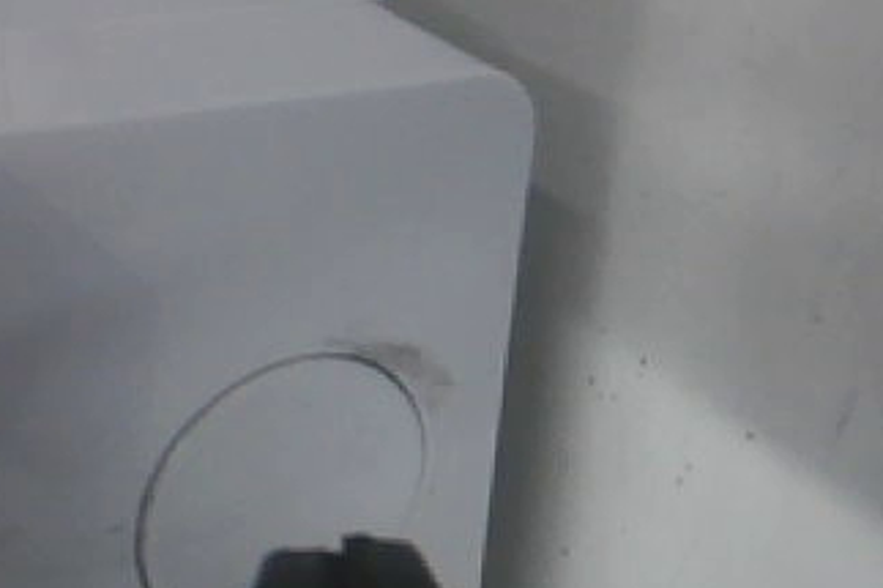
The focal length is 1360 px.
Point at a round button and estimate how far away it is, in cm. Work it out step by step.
Location: (280, 496)
Edge pixels: (135, 562), (423, 398)
Apparent size = sqrt((423 - 135)^2 + (562 - 398)^2) = 331 px
Real size: about 3.5 cm
Distance from the camera = focal length * real size / apparent size = 1360 * 3.5 / 331 = 14.4 cm
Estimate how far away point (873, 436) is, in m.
0.131
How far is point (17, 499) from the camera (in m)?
0.128
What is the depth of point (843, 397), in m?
0.133
